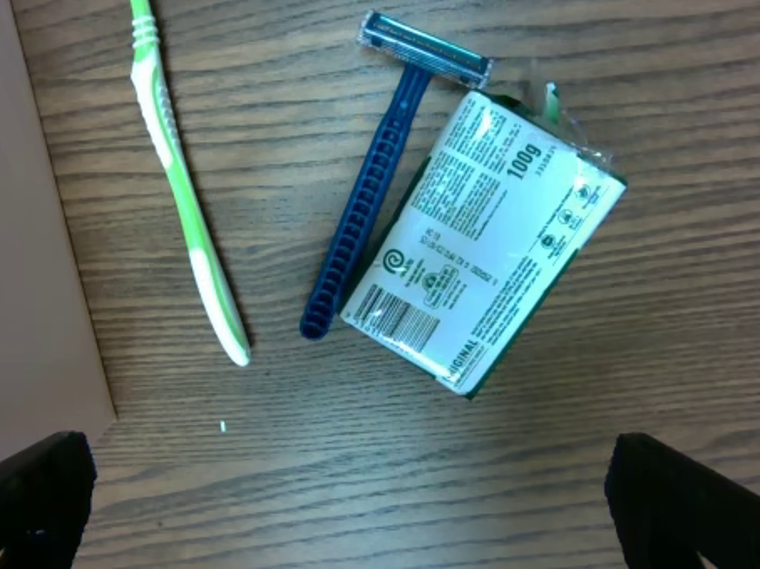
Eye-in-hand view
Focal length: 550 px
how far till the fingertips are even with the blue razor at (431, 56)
11.2 cm

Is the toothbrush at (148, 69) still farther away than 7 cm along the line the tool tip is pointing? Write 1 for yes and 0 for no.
1

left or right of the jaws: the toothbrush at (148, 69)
left

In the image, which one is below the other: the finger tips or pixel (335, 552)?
pixel (335, 552)

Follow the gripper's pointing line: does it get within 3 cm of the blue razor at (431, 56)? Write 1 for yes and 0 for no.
0

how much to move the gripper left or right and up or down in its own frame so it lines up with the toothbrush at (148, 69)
left 6.8 cm; up 5.5 cm

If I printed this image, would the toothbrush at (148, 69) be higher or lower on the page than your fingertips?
higher

